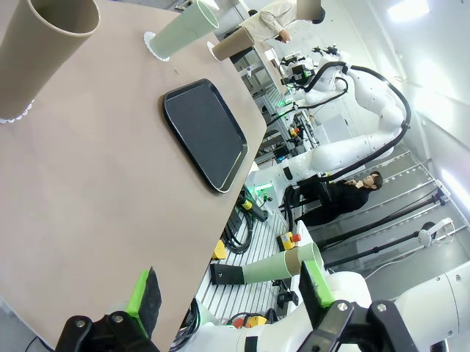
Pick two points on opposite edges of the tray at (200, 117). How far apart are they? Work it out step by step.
Actual size ≈ 26.3 cm
Edge pixels: (180, 87), (235, 174)
Apparent size = √((235 - 180)² + (174 - 87)²) = 103 px
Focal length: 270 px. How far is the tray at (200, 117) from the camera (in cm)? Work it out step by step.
Distance from the camera = focal length × actual size / apparent size = 270 × 26.3 / 103 = 68.9 cm
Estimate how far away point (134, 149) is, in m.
0.415
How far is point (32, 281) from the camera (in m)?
0.201
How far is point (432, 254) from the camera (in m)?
2.539
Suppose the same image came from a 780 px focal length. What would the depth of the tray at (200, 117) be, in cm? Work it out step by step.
Distance from the camera = focal length × actual size / apparent size = 780 × 26.3 / 103 = 199.2 cm
